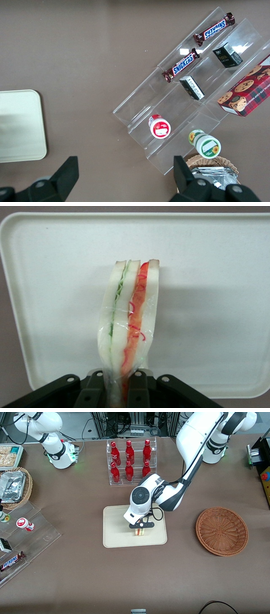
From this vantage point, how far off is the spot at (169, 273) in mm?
About 215 millimetres.
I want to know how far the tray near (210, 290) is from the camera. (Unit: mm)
About 222 millimetres.
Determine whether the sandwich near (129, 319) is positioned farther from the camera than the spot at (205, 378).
Nope.
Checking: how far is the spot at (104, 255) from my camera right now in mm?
About 209 millimetres.
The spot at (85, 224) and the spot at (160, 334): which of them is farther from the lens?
The spot at (160, 334).
